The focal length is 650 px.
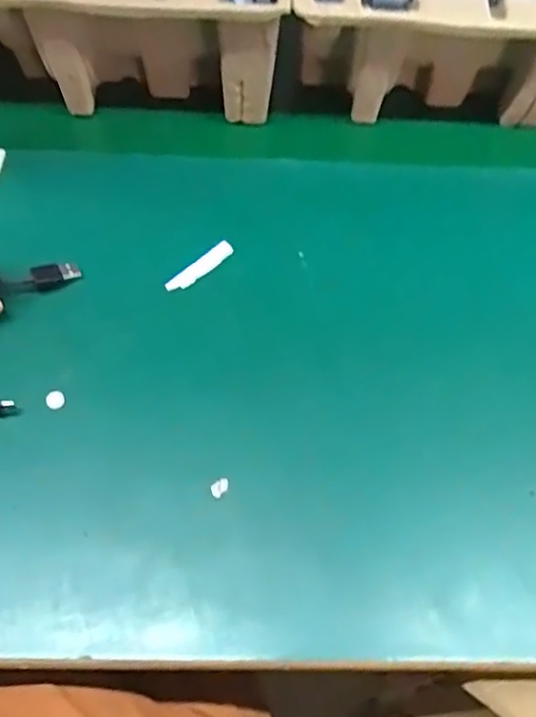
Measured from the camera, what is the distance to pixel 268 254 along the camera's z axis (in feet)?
1.492

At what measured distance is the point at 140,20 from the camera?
1.421 feet

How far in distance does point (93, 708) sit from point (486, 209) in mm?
411

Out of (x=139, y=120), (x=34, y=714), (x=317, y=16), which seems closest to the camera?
(x=34, y=714)

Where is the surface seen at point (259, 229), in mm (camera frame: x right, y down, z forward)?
(-6, -91, 458)

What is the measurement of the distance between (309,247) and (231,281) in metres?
0.060

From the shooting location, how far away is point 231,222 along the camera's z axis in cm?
45.8

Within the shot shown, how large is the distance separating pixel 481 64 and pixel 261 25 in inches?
7.35

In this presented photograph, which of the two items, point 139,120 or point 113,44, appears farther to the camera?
point 139,120

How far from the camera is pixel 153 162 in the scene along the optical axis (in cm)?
48.6

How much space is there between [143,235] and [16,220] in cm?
8.7

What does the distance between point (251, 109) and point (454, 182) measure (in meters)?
0.165

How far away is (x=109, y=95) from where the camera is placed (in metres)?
0.541

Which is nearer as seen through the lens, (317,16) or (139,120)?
(317,16)

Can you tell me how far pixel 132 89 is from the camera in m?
0.545

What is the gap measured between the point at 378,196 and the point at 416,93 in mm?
133

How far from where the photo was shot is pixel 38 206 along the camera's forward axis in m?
0.462

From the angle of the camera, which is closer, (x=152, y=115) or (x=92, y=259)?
(x=92, y=259)

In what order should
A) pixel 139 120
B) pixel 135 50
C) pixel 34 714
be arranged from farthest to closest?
pixel 139 120
pixel 135 50
pixel 34 714

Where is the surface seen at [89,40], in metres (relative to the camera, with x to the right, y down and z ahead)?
(-0.124, -0.222, 0.456)

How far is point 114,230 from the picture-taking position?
0.457 metres

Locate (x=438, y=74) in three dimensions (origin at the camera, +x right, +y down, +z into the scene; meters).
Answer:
(0.138, -0.229, 0.523)

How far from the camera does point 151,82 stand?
20.49 inches
